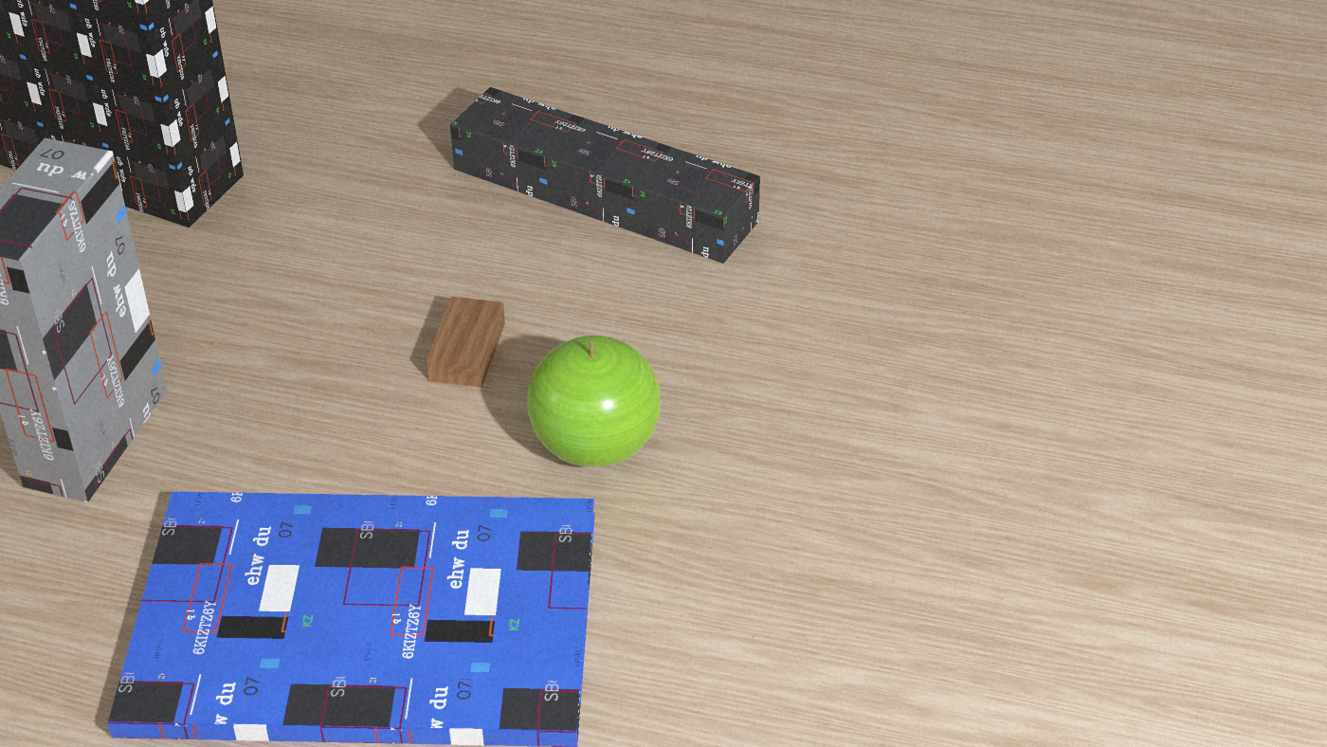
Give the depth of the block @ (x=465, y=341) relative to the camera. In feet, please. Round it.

Around 4 feet.

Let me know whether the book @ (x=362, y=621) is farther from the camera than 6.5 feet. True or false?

False.

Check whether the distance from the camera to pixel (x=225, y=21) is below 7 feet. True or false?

True.

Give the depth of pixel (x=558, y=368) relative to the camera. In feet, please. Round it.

Around 4 feet.

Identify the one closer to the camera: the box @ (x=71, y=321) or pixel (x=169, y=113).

The box @ (x=71, y=321).

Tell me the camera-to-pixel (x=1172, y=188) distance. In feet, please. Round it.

Around 4 feet.

